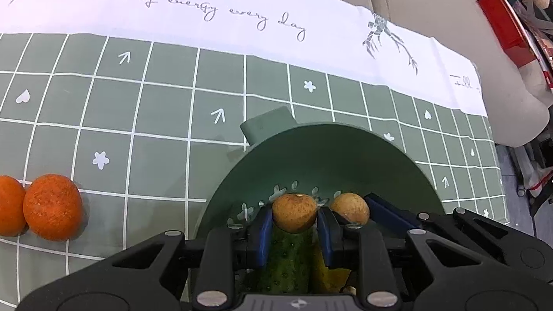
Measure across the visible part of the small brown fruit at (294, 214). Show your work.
Physical size ≈ 2.1 cm
Edge pixels: (294, 193), (294, 233)
Size in pixels = 233 - 193 = 40 px
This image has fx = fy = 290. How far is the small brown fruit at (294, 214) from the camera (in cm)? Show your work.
Distance = focal length × physical size / size in pixels = 290 × 2.1 / 40 = 15.2 cm
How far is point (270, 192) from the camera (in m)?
0.224
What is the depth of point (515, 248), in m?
0.128
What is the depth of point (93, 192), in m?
0.173
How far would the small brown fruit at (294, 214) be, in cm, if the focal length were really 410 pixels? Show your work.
Distance = focal length × physical size / size in pixels = 410 × 2.1 / 40 = 21.5 cm
